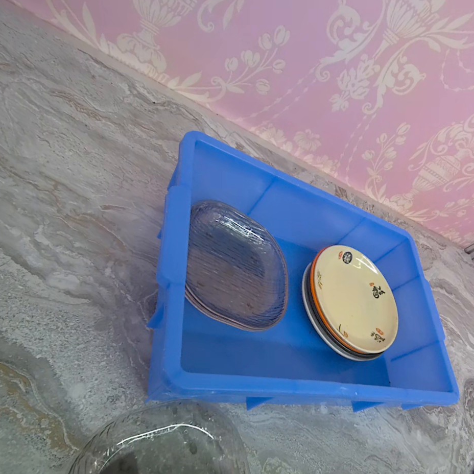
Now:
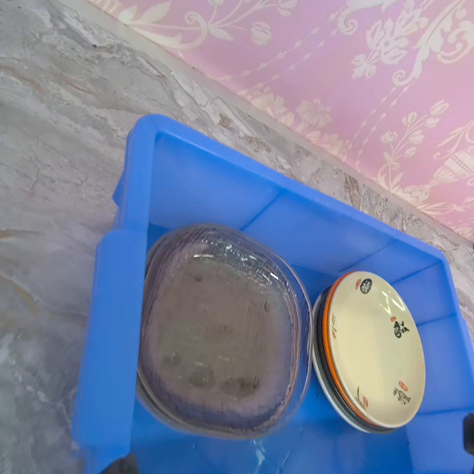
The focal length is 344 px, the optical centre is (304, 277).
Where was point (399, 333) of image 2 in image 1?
[377, 295]
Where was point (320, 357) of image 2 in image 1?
[309, 301]
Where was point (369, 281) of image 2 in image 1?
[349, 254]
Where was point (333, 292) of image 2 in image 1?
[318, 257]
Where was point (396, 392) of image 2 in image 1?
[373, 334]
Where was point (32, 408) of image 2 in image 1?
[123, 302]
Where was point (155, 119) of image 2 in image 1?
[194, 133]
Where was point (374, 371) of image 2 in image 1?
[355, 318]
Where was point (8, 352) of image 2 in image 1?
[110, 270]
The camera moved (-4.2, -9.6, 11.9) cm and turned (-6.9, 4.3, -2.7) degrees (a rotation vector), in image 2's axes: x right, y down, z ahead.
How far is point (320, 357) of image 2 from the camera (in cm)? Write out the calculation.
Match in image 1: (309, 301)
Lens distortion: small, but non-square pixels can throw off triangulation
Depth ≈ 32.1 cm
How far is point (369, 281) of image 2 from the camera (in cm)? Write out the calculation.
Match in image 1: (349, 254)
Lens distortion: small
Corrected for the turn = (349, 254) rotated by (6.9, -4.3, 2.7) degrees = (325, 214)
Disparity in y = 214 − 281 = -67 px
Pixels from centre = 214 − 277 = -63 px
Depth = (focal length × move down − pixels from centre × move ahead) / disparity = (344 × (-9.6) − (-63) × 11.9) / (-67) = (-3302.4 − (-749.7)) / (-67) = -2552.7 / (-67) = 38.1 cm
